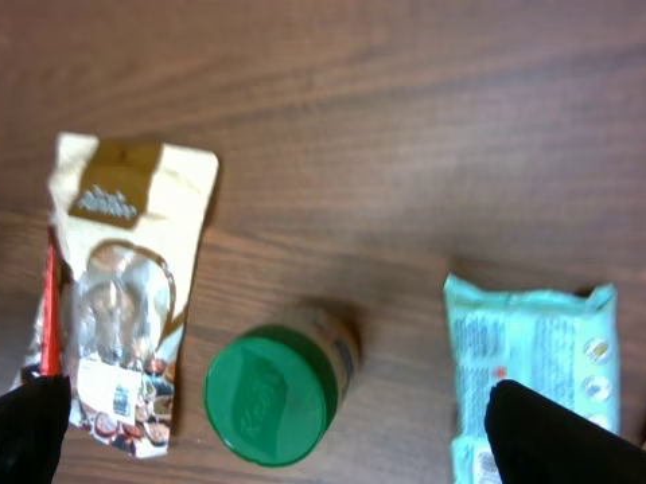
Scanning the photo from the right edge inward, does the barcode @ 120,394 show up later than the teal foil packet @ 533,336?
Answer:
Yes
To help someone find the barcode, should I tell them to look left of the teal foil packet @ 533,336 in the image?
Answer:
Yes
